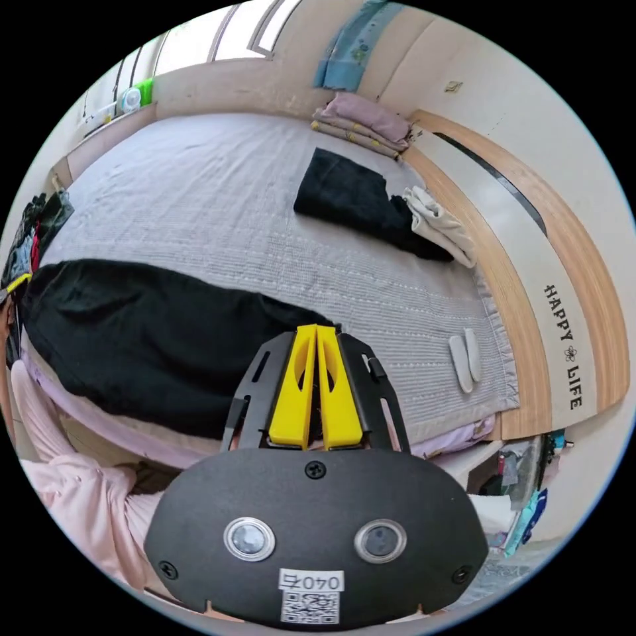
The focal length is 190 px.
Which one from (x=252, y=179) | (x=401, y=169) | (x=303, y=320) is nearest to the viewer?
(x=303, y=320)

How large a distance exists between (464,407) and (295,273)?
0.644 meters

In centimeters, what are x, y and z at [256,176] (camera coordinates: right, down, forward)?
(-26.4, -61.6, 59.8)

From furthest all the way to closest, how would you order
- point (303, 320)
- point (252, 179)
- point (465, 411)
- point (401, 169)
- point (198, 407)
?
point (401, 169)
point (252, 179)
point (465, 411)
point (303, 320)
point (198, 407)

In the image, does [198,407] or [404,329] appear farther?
[404,329]

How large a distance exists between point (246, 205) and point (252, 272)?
291 millimetres

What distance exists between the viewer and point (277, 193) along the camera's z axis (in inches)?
22.64

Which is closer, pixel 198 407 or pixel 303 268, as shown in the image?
pixel 198 407

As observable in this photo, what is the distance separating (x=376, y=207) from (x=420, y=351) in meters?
0.506

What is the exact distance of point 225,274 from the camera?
407 mm

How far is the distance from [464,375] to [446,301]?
10.96 inches

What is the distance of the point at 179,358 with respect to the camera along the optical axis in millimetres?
274

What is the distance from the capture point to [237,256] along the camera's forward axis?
434 mm

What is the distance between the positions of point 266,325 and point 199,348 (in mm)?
128

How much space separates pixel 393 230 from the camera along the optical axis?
1.831 feet

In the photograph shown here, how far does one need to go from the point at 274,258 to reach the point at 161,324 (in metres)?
0.310

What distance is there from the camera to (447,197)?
79.0 centimetres

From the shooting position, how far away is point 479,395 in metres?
0.469

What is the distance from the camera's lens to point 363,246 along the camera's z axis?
570 millimetres

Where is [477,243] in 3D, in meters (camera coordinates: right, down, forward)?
(0.742, -0.388, 0.638)

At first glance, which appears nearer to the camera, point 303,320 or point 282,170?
point 303,320

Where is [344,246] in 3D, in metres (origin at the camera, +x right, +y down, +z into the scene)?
(0.076, -0.248, 0.547)

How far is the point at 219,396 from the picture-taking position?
0.262 meters
